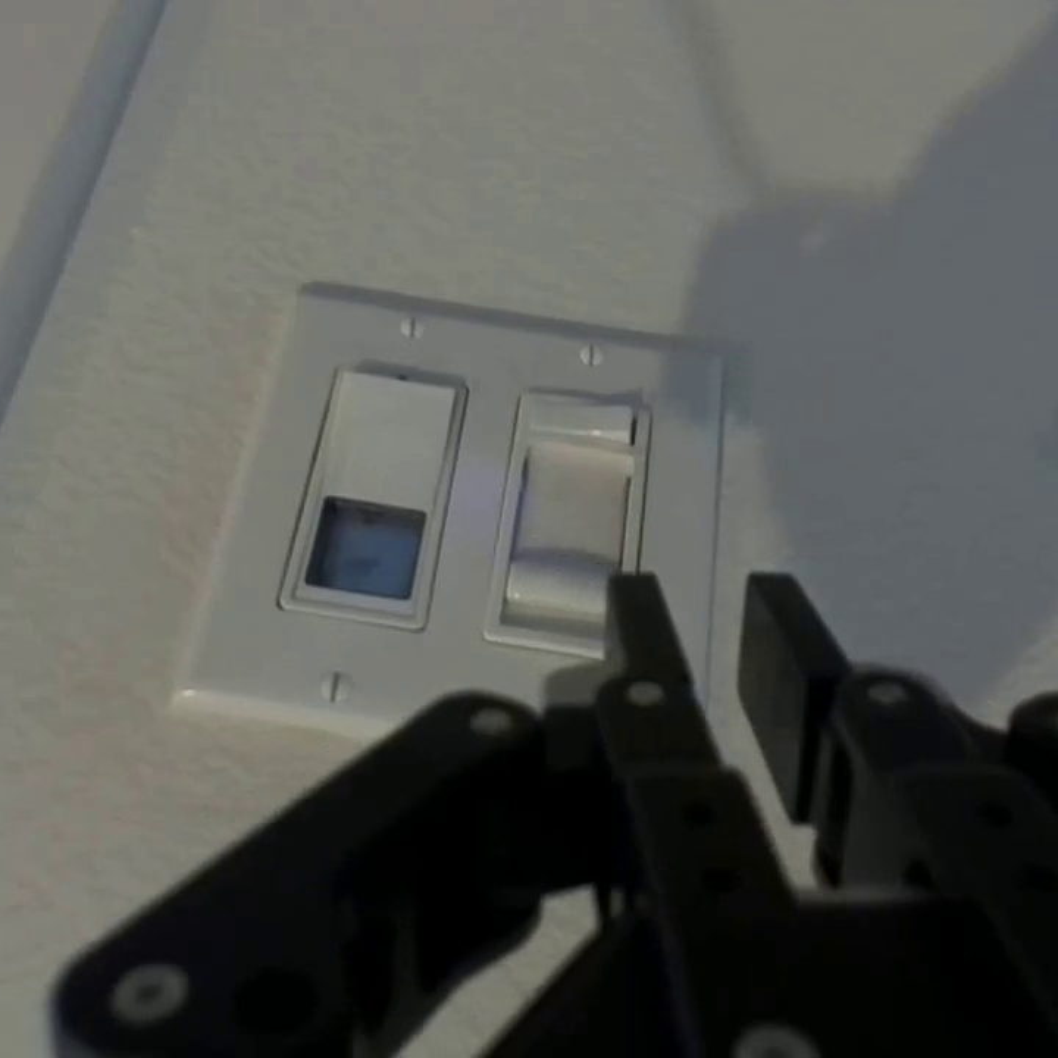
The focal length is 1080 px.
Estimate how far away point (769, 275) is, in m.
0.30
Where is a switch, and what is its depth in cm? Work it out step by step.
Position in the image: (575, 468)
Edge pixels: (503, 513), (636, 534)
Apparent span = √((636 − 503)² + (534 − 513)²) = 135 px
Physical span ≈ 3.1 cm
Distance from the camera = focal length × physical span / apparent span = 1080 × 3.1 / 135 = 24.8 cm
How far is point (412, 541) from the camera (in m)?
0.24
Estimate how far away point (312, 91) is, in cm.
31.4
